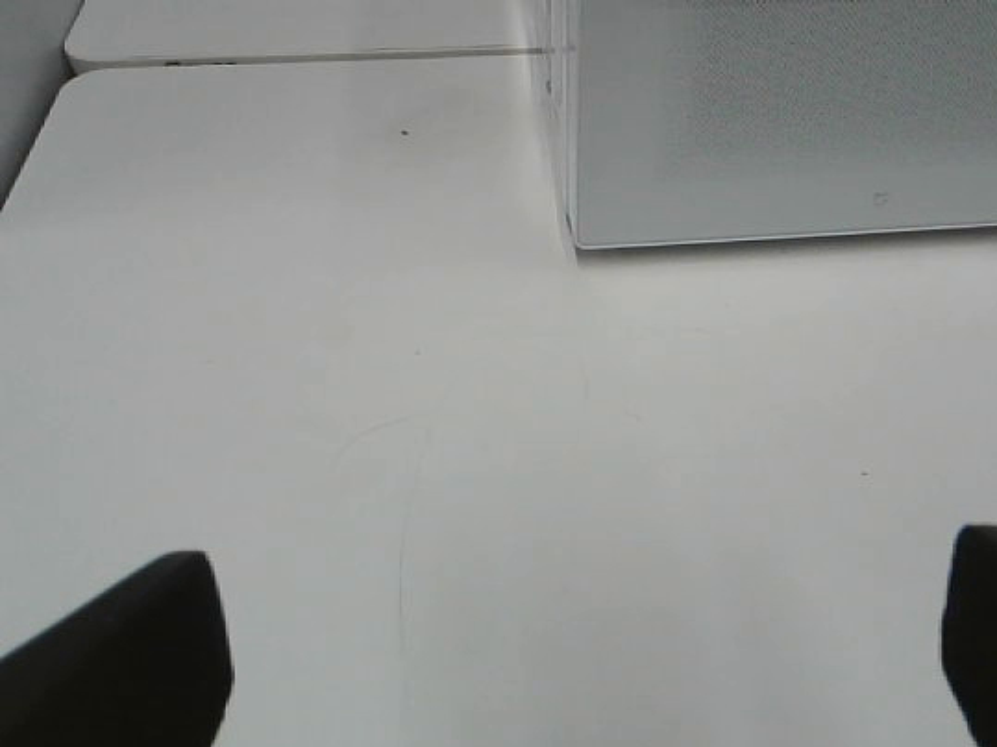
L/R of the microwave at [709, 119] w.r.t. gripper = right
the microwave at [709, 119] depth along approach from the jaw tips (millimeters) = 412
